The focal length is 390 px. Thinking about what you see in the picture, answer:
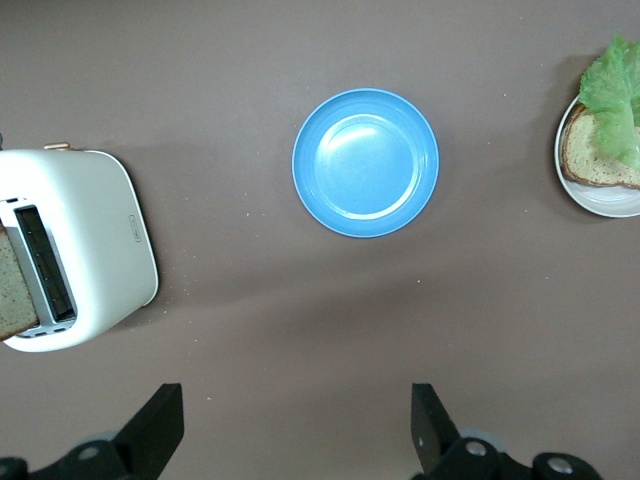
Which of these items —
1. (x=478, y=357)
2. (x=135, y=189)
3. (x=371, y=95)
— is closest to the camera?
(x=371, y=95)

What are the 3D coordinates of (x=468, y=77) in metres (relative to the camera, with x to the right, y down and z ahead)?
(0.198, -0.227, 0.524)

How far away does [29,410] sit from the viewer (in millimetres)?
626

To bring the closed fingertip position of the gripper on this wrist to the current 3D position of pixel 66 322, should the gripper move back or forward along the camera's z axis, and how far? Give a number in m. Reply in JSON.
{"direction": "forward", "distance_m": 0.262}

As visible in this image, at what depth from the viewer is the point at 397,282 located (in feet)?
1.900

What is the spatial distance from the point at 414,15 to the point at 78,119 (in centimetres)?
48.2

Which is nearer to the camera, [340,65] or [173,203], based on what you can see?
[340,65]

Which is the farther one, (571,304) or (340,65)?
(571,304)

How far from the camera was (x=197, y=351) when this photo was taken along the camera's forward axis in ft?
1.979

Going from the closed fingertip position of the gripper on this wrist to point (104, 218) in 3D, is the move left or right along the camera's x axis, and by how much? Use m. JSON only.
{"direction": "left", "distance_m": 0.251}

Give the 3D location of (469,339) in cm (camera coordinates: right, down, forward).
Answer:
(22.5, 14.7, 59.5)

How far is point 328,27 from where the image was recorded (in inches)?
20.20

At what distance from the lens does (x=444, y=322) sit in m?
0.590

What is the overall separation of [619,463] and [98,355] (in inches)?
33.85

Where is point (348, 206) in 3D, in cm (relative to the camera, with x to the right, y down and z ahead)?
(3.6, -5.3, 55.0)

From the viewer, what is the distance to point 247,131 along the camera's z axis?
54.0 centimetres

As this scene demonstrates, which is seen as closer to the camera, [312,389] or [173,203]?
[173,203]

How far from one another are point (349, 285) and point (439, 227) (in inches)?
6.17

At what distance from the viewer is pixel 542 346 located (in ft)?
1.955

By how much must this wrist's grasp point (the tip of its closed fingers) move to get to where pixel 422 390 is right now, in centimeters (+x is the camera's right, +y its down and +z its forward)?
(4.7, -0.8, -2.2)

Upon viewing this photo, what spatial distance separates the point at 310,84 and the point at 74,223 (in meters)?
0.337

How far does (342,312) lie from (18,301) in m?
0.398

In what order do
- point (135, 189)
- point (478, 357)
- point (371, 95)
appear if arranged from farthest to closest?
1. point (478, 357)
2. point (135, 189)
3. point (371, 95)

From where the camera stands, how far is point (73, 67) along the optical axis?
525 mm

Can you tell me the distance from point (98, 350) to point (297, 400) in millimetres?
323

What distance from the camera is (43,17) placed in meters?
0.513

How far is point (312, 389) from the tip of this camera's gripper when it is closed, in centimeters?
48.0
